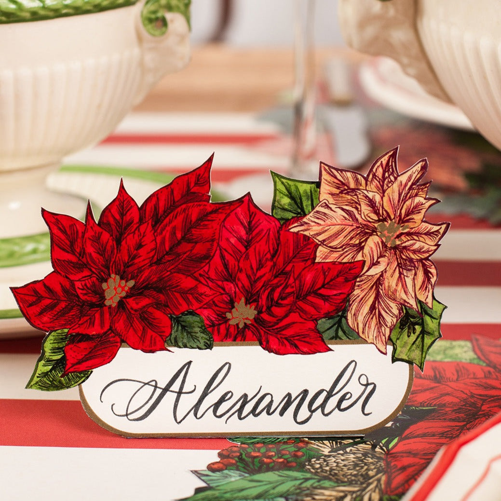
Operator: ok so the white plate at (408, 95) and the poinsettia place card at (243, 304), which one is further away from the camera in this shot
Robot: The white plate is further.
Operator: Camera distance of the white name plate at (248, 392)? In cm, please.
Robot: It's 29.4 cm away.
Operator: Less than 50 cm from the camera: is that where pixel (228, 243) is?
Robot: yes
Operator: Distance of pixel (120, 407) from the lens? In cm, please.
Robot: It's roughly 29.4 cm from the lens.
